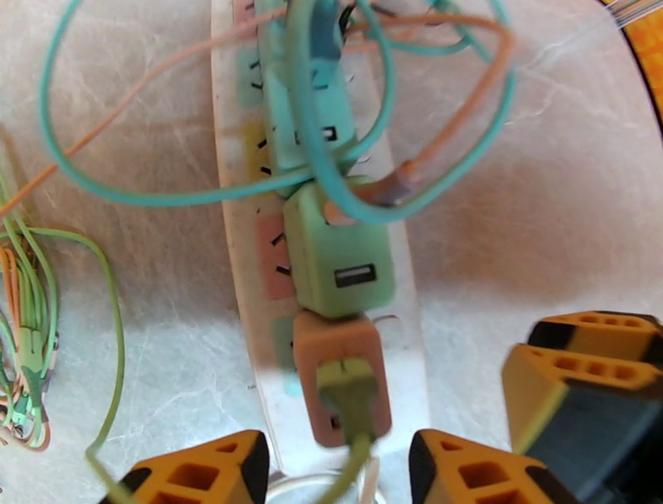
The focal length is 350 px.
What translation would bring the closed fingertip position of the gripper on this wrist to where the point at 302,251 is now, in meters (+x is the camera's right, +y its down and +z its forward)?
(-0.011, -0.053, 0.014)

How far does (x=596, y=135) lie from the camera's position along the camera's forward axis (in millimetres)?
231

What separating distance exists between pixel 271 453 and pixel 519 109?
27.4 cm

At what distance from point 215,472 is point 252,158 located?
4.58 inches

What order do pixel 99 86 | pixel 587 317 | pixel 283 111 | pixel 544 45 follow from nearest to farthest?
pixel 283 111, pixel 587 317, pixel 99 86, pixel 544 45

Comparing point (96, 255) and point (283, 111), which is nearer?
point (283, 111)

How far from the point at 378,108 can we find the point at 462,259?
9.7 cm

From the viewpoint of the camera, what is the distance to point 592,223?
0.734 feet

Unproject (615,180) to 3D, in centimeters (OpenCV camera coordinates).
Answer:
(26.9, -8.3, 23.6)

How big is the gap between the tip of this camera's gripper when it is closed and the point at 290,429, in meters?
0.058

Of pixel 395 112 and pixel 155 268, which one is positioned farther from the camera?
pixel 395 112

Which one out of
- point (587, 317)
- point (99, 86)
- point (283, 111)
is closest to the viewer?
point (283, 111)

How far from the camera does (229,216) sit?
0.438 feet

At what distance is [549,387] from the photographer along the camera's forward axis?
8.7 cm

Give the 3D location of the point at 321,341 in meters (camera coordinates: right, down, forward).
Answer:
(-0.003, 0.021, 0.096)

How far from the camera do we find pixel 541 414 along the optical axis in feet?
0.290

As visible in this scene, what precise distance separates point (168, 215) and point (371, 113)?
0.362ft

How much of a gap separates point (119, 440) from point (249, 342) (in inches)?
4.38

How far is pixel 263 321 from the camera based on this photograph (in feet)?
0.446

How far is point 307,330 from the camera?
0.335ft

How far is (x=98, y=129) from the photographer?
0.148 meters

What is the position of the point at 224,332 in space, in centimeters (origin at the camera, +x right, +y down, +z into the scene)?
(-5.4, 3.2, 16.4)

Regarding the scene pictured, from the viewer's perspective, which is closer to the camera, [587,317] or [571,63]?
[587,317]

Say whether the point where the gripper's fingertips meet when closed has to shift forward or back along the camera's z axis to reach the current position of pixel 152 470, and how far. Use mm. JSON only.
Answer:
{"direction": "back", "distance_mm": 30}

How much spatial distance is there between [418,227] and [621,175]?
0.835 feet

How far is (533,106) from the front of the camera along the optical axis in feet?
0.692

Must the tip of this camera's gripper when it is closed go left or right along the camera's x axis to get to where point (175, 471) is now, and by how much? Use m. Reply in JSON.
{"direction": "left", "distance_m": 0.038}
